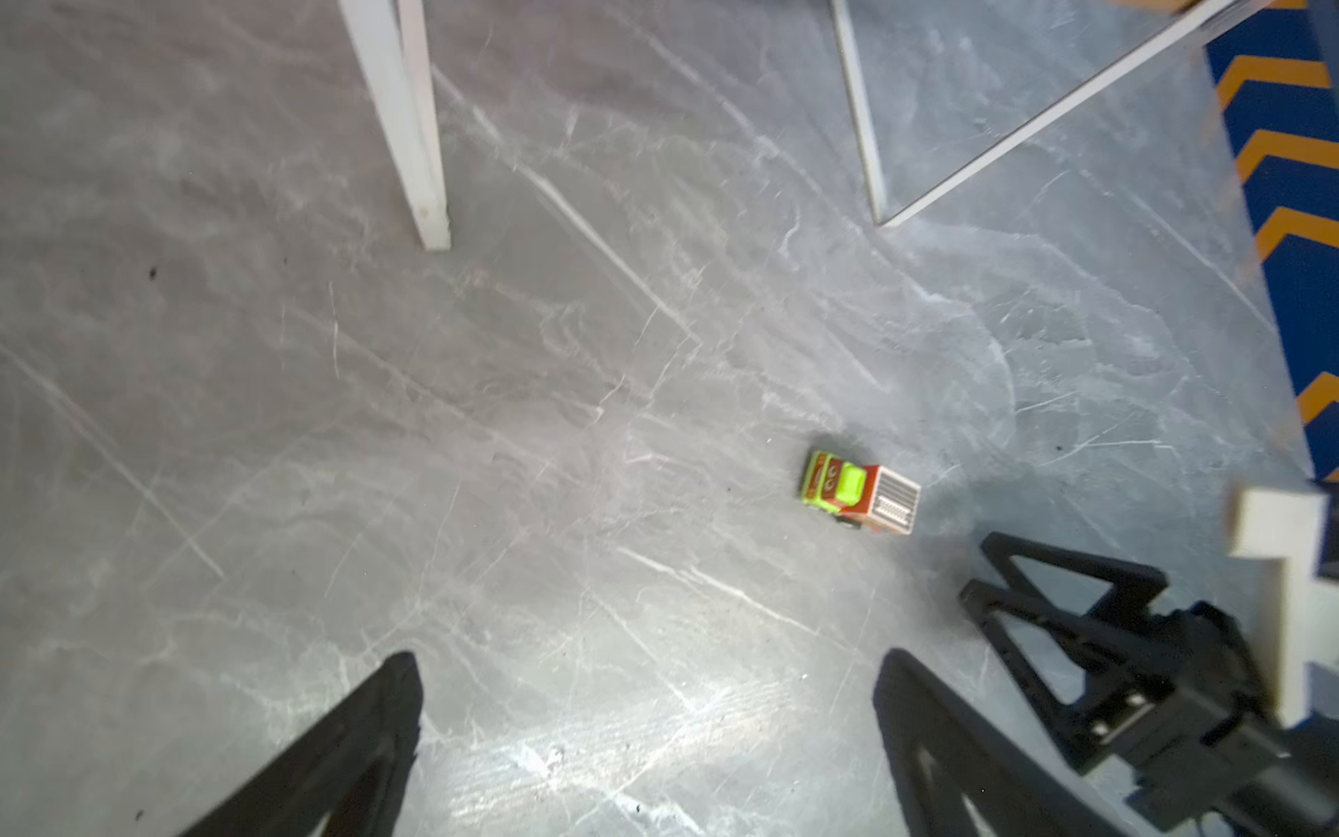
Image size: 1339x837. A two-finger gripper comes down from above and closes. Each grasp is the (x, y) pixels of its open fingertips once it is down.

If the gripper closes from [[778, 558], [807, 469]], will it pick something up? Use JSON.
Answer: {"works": false, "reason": "slips"}

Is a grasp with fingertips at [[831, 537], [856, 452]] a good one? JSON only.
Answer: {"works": true}

